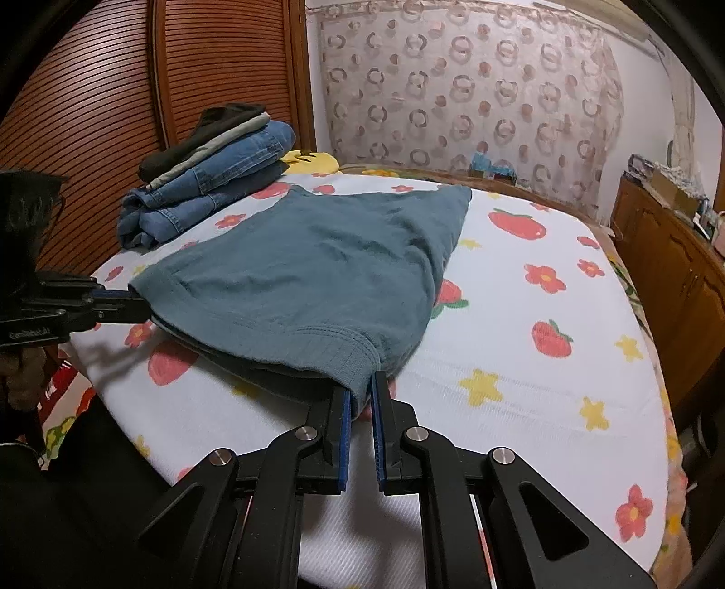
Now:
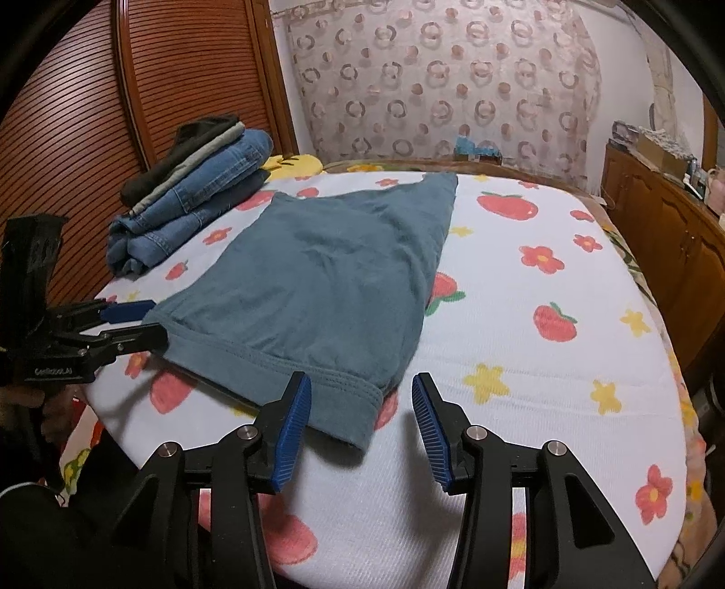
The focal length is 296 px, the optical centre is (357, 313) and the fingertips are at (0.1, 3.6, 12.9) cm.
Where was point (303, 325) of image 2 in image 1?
[313, 310]
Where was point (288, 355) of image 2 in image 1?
[296, 331]
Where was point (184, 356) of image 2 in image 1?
[188, 323]
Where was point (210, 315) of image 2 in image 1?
[219, 292]
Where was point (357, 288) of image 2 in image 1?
[367, 283]
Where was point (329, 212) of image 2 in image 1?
[344, 209]
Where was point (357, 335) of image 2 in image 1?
[362, 326]
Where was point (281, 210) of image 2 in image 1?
[296, 203]
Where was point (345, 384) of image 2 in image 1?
[346, 369]
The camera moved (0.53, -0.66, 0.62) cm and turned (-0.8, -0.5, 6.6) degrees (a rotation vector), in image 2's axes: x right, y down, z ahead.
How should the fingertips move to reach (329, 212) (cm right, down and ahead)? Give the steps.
In image 1: (344, 209)
Lens distortion: small
Without the rotation = (344, 209) rotated by (0.8, 0.5, -6.6) degrees = (334, 206)
Parallax in y = 206 - 212 = -6 px, too small to triangulate
Estimated depth: about 29.7 cm
Right of the camera: about -2.9 cm
Down from the camera: about -10.7 cm
From the fingertips = (right, down, depth) - fingertips = (-2.9, -10.7, 29.7) - (0.1, 3.6, 12.9) = (-3.0, -14.3, 16.8) cm
Is that point where the fingertips would close? no
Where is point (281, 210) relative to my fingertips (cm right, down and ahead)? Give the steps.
In image 1: (296, 203)
Lens distortion: small
Without the rotation = (296, 203) rotated by (0.8, 0.5, -6.6) degrees = (286, 206)
Parallax in x = 286 - 281 = 5 px, too small to triangulate
Estimated depth: about 31.7 cm
Right of the camera: about -8.8 cm
Down from the camera: about -11.8 cm
From the fingertips = (right, down, depth) - fingertips = (-8.8, -11.8, 31.7) - (0.1, 3.6, 12.9) = (-8.9, -15.4, 18.8) cm
Is that point where the fingertips would close? no
